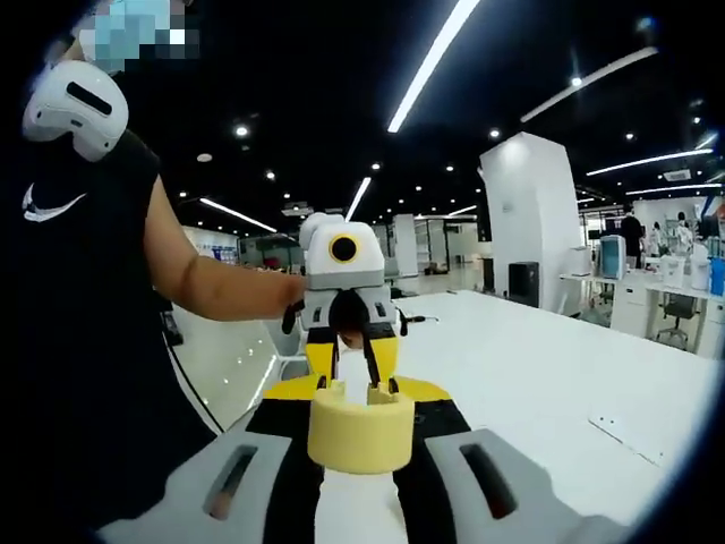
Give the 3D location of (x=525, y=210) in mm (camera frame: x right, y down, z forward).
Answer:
(2075, -792, 2387)

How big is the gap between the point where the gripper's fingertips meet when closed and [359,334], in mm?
121

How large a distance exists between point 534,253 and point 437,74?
2270 mm

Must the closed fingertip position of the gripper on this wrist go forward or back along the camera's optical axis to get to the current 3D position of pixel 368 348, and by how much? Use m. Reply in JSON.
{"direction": "forward", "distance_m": 0.042}

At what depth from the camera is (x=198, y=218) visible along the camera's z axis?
4940mm

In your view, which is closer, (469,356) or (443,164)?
(469,356)

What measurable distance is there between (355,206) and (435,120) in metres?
3.185

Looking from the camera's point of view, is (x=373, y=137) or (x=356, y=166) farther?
(x=356, y=166)

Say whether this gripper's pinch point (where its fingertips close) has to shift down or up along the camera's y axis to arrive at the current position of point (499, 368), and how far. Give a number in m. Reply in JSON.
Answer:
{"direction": "down", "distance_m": 0.242}

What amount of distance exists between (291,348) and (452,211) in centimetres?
488.6

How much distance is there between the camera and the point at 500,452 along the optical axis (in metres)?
0.044

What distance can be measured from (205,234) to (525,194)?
6794 millimetres

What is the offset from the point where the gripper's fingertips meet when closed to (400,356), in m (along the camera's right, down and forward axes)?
(0.142, 0.247, 0.706)

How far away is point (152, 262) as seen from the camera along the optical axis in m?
0.257

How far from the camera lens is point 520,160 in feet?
7.430

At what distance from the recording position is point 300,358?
1275 millimetres

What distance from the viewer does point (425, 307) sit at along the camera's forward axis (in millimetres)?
1490

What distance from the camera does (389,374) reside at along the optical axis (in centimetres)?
14.4

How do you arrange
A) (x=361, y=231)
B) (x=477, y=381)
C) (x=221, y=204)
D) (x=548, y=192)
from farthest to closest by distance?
(x=221, y=204) → (x=548, y=192) → (x=477, y=381) → (x=361, y=231)

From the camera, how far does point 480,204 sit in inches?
135.02

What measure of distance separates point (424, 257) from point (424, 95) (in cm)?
386.6

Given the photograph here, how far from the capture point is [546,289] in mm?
2179

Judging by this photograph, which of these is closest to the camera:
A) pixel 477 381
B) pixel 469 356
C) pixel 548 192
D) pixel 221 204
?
pixel 477 381

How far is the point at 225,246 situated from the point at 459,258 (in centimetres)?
571.0

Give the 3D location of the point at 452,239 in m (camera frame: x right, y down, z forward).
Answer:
(2.190, -0.794, 5.252)

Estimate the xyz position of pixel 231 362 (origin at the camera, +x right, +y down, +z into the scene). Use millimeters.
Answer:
(-1683, 1173, 2712)

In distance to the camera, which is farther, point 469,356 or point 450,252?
point 450,252
